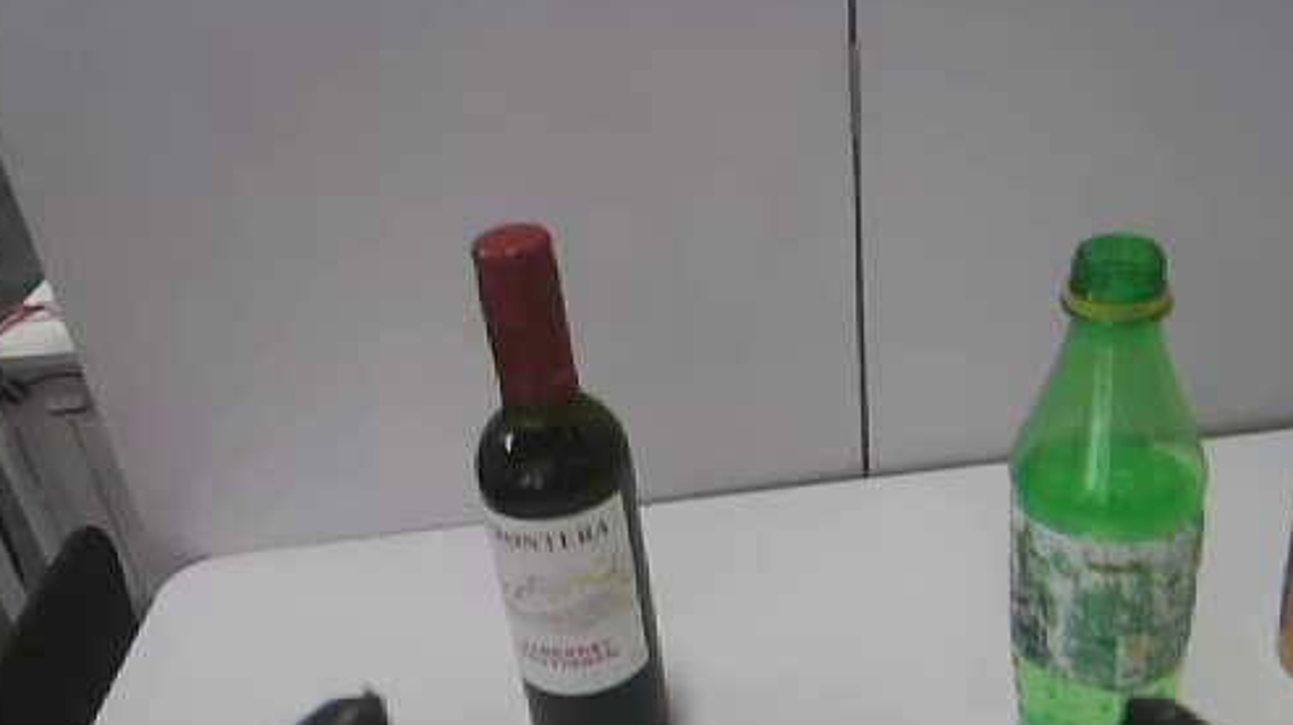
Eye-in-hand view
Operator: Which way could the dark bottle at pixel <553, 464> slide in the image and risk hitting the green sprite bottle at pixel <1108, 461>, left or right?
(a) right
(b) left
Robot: (a) right
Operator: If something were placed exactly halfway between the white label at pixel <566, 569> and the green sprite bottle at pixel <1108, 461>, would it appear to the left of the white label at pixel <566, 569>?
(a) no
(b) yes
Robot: (a) no
